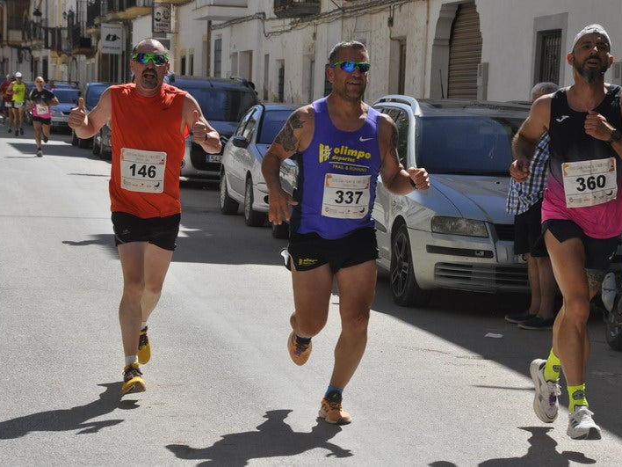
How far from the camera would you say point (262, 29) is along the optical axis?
63.0 metres

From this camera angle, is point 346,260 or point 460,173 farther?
point 460,173

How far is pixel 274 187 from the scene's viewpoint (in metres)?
10.2

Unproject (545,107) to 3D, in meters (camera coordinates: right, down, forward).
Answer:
(1.15, -0.62, 10.44)

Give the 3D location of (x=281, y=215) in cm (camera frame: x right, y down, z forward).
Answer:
(-14, -9, 1034)

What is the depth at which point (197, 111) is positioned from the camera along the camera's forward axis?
11.5m

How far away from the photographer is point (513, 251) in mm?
16308

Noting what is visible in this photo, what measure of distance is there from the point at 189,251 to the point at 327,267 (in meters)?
12.0

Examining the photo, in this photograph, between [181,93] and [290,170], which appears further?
[290,170]

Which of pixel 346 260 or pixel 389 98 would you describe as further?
pixel 389 98

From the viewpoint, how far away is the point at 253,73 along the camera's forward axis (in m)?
64.7

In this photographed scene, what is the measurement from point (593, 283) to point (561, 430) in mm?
768

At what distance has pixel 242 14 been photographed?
66.7m

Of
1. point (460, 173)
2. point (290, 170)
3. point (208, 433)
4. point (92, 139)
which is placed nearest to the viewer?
point (208, 433)

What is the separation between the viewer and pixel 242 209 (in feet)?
105

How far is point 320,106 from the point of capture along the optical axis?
10.4 m

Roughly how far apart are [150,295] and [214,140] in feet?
3.20

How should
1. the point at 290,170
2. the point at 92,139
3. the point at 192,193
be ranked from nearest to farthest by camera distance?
the point at 290,170 < the point at 192,193 < the point at 92,139

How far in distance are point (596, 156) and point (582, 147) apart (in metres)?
0.10

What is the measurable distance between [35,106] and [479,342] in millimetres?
35238

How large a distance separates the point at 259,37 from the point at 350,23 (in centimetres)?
1481

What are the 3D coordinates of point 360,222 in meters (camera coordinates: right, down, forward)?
(0.24, -0.06, 10.49)

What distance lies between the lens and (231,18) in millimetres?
68444
